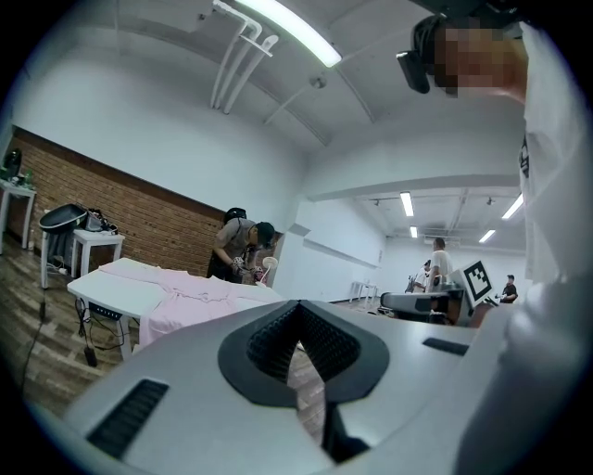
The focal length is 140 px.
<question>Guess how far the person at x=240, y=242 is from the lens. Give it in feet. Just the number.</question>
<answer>4.5</answer>
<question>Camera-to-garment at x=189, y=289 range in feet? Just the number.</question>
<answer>2.0</answer>
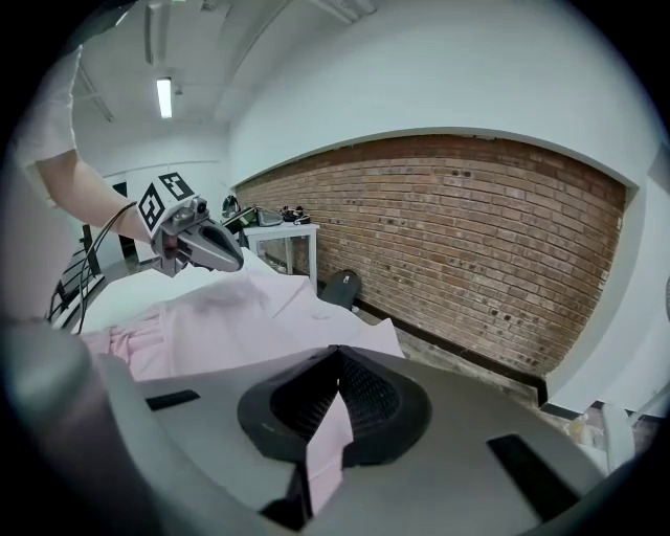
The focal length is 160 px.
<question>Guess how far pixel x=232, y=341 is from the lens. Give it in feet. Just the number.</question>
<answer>0.6</answer>
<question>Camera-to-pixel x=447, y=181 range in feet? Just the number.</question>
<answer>2.4</answer>
